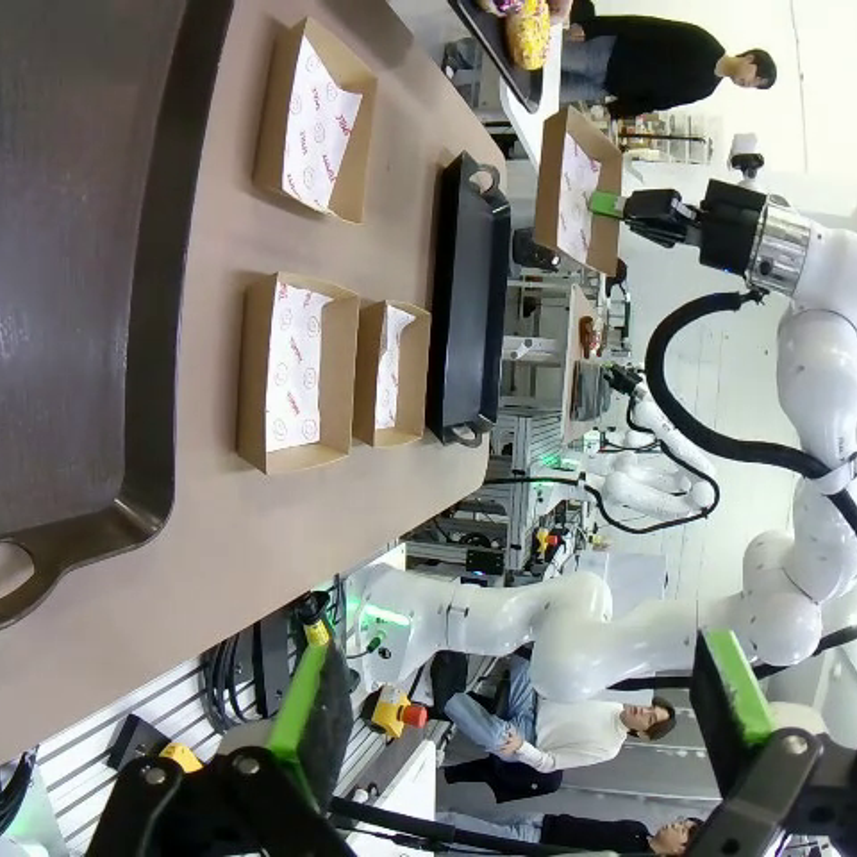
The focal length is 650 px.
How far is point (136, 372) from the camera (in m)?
0.324
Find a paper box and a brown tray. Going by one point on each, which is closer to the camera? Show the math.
Paper box: at (297, 352), depth ≈ 50.9 cm
Brown tray: at (75, 111), depth ≈ 24.8 cm
Compare the depths: 24.8 < 50.9
Closer to the camera: brown tray
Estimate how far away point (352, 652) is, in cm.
94.7
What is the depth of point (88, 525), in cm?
29.4
